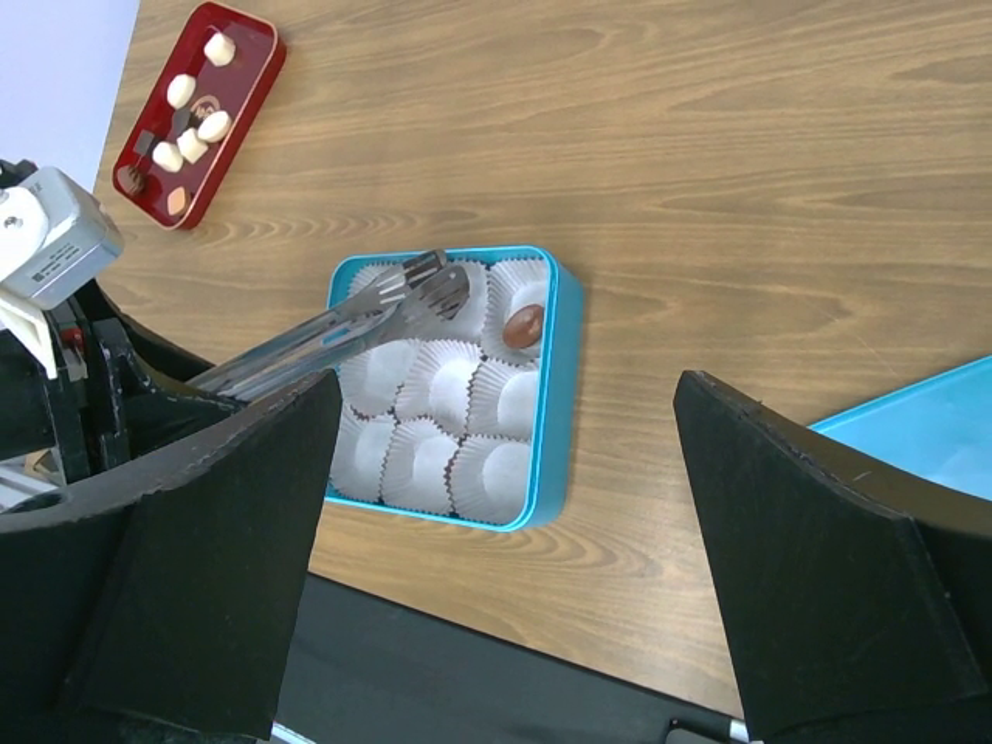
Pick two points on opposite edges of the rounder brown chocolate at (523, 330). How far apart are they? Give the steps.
Physical size ~ 2.8 cm
Edges: (523, 307), (523, 347)
Apparent size = 347 - 307 = 40 px
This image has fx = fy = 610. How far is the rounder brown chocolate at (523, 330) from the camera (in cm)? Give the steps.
Depth = focal length * physical size / apparent size = 610 * 2.8 / 40 = 42.7 cm
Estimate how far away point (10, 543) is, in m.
0.056
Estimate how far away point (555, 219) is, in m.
0.456
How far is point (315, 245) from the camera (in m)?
0.560
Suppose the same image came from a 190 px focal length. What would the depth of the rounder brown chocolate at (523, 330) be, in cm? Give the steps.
Depth = focal length * physical size / apparent size = 190 * 2.8 / 40 = 13.3 cm
